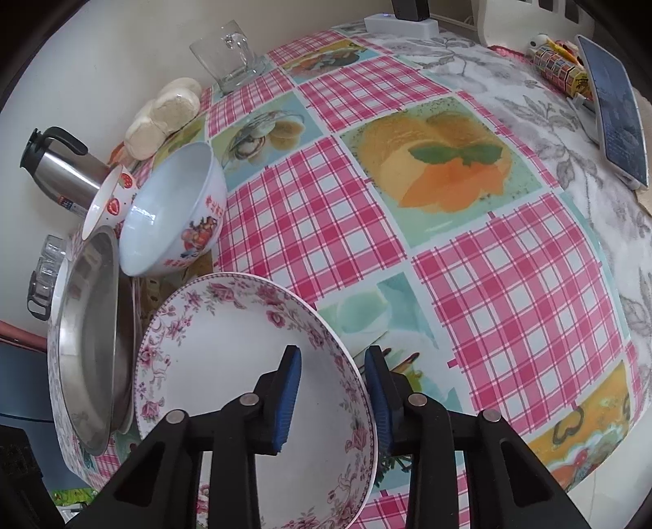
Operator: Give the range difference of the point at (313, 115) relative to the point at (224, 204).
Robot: Around 1.6 inches.
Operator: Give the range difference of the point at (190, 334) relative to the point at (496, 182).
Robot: Around 1.2 inches.
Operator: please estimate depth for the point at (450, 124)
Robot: Around 5.9 inches.
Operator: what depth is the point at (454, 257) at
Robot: Around 5.0 inches.
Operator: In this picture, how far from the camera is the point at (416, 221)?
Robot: Around 5.4 inches.
